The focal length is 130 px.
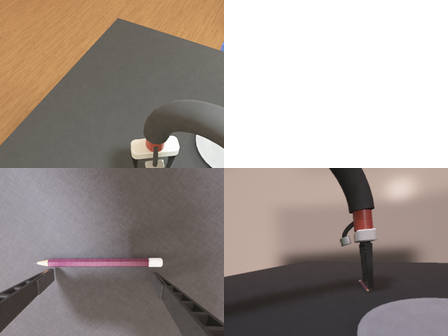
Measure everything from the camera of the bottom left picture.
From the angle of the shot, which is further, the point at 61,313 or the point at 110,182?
the point at 61,313

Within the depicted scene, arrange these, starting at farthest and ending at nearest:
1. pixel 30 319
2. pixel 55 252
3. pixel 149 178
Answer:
pixel 30 319, pixel 55 252, pixel 149 178

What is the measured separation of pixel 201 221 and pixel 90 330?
0.540 ft

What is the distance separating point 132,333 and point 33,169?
0.19 m

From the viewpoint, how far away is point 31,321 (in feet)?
0.51

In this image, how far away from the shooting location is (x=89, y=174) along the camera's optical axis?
4.37 inches

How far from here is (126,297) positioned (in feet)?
0.45

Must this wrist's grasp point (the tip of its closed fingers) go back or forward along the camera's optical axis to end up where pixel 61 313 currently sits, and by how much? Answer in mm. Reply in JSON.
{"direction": "forward", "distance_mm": 21}

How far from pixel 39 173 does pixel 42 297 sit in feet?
0.41

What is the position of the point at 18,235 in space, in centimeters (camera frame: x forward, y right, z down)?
(12.9, -9.3, -1.7)

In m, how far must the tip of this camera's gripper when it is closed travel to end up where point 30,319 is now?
0.11

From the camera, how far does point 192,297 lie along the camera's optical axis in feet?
0.44

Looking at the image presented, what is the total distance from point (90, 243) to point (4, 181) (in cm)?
9.6

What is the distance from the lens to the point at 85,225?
12.2 centimetres

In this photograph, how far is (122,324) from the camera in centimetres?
14.7

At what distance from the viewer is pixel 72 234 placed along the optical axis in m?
0.12

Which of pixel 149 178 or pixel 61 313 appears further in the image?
pixel 61 313

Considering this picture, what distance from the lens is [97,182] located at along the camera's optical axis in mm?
112

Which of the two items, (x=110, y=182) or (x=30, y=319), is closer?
(x=110, y=182)

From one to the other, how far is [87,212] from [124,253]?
53 mm

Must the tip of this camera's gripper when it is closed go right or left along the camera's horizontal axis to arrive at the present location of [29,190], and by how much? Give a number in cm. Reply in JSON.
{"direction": "left", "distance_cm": 6.6}

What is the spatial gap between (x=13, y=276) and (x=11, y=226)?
54mm

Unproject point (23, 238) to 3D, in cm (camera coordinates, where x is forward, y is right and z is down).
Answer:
(12.9, -8.9, -1.3)

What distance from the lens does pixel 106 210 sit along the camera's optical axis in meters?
0.12

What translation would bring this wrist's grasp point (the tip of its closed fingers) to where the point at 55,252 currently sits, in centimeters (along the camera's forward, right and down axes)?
(0.4, -4.9, -2.3)

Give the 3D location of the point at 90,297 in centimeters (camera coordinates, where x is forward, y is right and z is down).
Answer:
(14.1, -2.4, 5.0)

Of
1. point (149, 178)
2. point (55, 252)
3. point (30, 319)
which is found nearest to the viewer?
point (149, 178)
